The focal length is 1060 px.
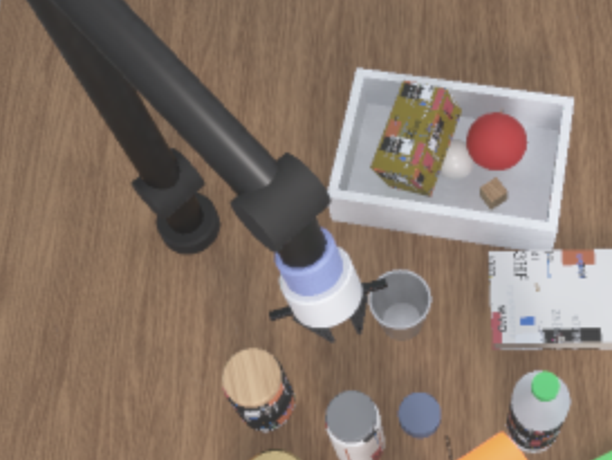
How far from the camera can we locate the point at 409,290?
1.359 m

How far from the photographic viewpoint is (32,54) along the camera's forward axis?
1.621 meters

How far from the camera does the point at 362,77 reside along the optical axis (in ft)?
4.768

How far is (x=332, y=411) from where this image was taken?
1197mm

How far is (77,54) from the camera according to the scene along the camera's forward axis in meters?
1.094

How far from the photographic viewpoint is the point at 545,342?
132.3cm

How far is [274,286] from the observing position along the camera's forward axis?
1425 millimetres

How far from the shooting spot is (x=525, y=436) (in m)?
1.235

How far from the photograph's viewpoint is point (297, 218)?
37.37 inches
